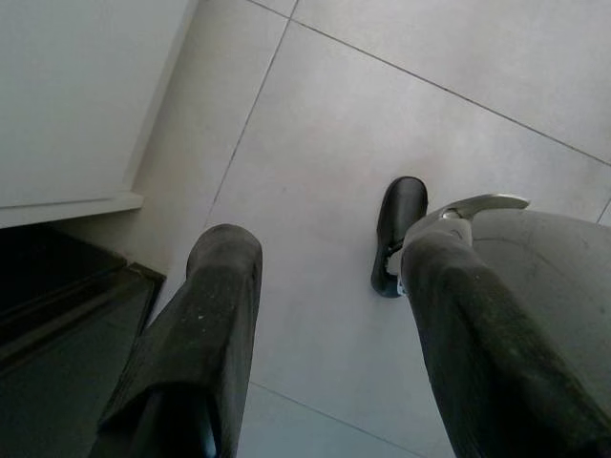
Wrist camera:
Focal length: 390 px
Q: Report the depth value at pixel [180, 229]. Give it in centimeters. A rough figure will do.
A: 63
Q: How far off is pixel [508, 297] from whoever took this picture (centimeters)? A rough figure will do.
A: 7
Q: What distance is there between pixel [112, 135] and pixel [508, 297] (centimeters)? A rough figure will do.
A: 50
